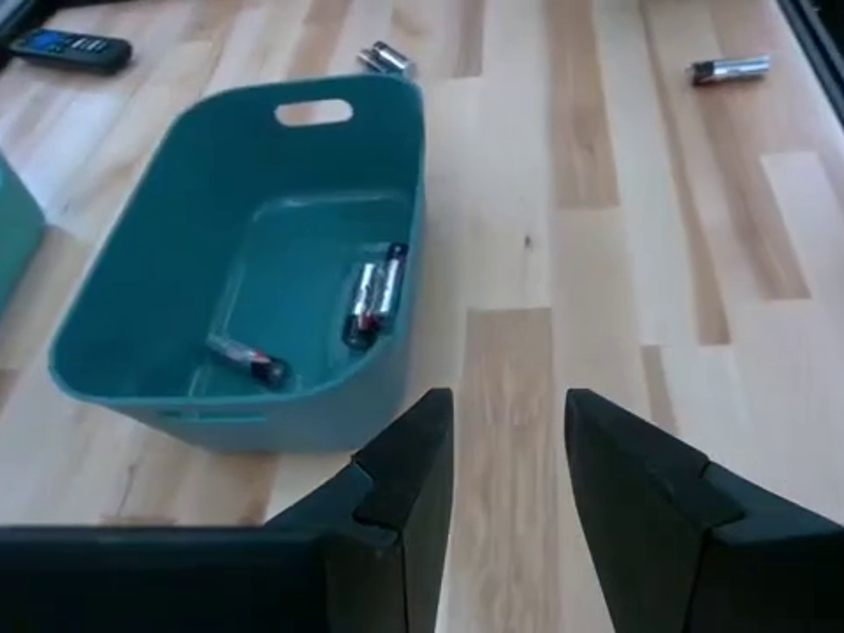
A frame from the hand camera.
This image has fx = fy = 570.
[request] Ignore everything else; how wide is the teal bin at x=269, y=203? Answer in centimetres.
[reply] roughly 15.0 cm
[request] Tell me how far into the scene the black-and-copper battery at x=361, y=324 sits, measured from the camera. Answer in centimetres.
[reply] roughly 30.3 cm
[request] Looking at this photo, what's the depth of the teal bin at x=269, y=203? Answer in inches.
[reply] roughly 14.9 in
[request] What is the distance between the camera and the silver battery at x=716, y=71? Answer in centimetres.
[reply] roughly 39.1 cm
